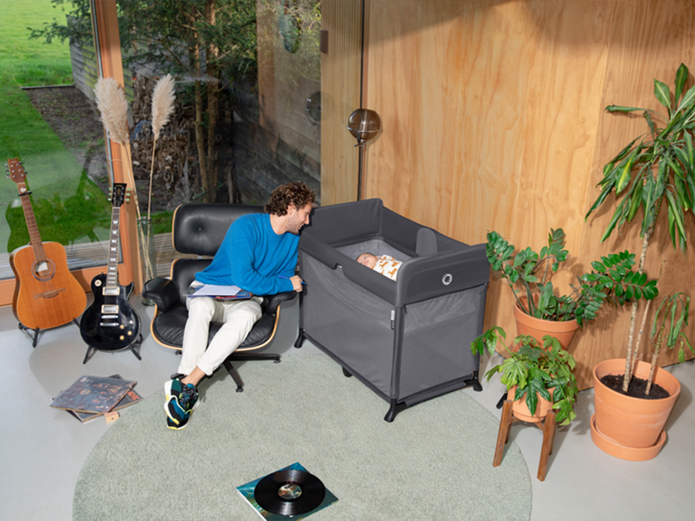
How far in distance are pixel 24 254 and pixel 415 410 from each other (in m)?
2.44

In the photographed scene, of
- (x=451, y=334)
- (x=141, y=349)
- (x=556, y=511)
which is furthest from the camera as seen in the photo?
(x=141, y=349)

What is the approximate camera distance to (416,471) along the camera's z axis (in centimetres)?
275

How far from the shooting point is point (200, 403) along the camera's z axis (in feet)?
10.5

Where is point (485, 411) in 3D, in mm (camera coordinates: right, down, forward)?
(714, 779, 3198)

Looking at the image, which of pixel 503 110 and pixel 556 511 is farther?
pixel 503 110

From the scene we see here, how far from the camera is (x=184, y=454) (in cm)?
284

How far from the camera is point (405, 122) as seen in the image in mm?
4103

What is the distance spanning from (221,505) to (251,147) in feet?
8.57

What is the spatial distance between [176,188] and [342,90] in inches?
53.8

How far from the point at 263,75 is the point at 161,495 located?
284cm

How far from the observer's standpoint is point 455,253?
2953 millimetres

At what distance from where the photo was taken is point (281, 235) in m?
3.47

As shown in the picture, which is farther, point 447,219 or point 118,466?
point 447,219

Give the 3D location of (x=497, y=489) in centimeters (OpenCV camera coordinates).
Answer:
(65, 98, 266)

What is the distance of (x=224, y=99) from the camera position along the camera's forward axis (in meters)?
4.29

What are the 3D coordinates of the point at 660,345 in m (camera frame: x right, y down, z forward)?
(1.65, 0.45, 3.24)

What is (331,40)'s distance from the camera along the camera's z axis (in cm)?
434

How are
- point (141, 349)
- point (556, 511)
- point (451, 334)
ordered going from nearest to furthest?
point (556, 511) → point (451, 334) → point (141, 349)

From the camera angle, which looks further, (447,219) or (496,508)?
(447,219)

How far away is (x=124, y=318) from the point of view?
11.9 ft

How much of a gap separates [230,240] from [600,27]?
2.06 m

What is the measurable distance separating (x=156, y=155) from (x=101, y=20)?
0.89 meters
